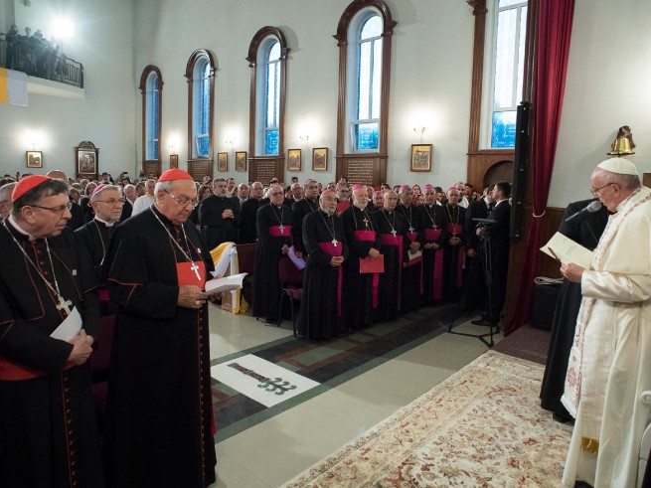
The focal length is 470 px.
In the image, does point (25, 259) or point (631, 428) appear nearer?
point (25, 259)

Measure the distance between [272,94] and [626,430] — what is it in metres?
14.3

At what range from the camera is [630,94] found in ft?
17.8

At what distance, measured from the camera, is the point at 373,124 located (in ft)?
41.8

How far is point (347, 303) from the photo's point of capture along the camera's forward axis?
5937 millimetres

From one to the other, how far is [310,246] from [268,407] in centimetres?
212

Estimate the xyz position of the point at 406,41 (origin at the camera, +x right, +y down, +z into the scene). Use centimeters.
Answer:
(196, -495, 1162)

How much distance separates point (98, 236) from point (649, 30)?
615 centimetres

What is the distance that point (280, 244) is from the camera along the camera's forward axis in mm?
6386

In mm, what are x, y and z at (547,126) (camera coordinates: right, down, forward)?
(2617, -1386, 5676)

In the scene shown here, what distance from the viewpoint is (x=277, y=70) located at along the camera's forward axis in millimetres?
14897

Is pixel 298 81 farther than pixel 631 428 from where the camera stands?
Yes

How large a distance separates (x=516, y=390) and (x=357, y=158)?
9228 mm

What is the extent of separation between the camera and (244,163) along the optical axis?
15.9 m

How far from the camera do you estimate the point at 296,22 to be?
14.0m

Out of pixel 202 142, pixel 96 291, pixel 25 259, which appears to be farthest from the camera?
pixel 202 142

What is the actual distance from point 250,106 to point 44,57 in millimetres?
7561

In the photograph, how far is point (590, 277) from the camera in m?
2.68

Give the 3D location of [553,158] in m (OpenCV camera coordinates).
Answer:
(2.74, -1.03, 5.80)

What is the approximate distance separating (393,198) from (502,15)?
6.42 metres

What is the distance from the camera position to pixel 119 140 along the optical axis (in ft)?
63.4

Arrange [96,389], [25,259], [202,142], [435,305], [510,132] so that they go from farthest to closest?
[202,142] > [510,132] > [435,305] > [96,389] > [25,259]

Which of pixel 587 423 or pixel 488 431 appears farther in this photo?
pixel 488 431
